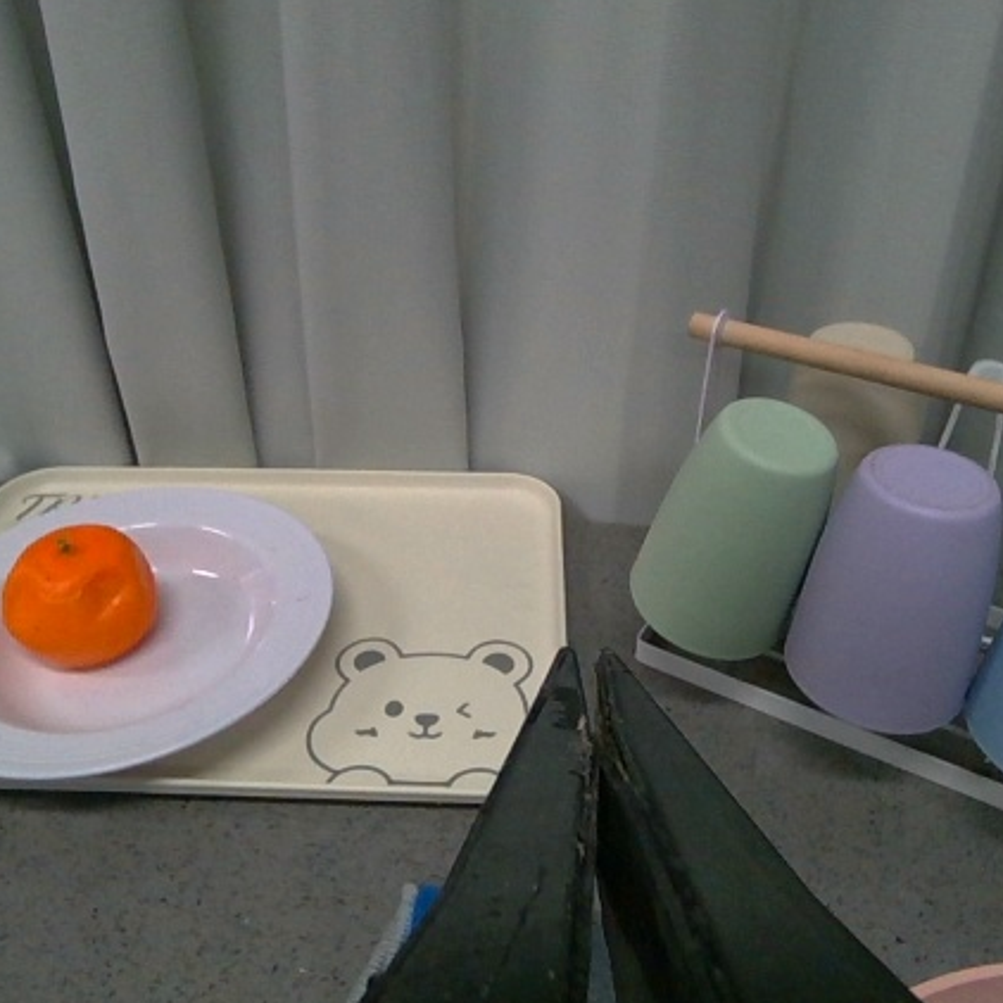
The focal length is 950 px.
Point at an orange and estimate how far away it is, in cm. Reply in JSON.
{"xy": [79, 593], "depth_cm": 47.6}
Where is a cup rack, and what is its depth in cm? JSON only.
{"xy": [944, 757], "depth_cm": 44.9}
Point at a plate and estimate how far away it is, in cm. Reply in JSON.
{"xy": [241, 569], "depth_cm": 55.8}
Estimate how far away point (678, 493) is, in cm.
42.9
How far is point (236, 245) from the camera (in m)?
0.586
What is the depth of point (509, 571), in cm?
57.7
